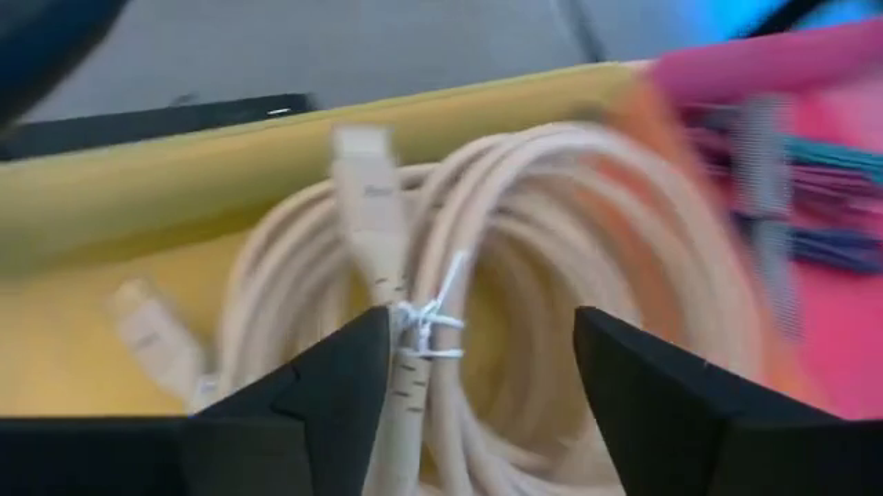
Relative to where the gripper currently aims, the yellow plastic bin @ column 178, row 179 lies 10.6 cm left and 2.5 cm up.
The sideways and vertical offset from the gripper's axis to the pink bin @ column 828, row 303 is 21.5 cm right and 6.2 cm down.
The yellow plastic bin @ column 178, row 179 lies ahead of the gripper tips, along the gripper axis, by 6.2 cm.
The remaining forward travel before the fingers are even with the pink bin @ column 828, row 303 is 13.8 cm.
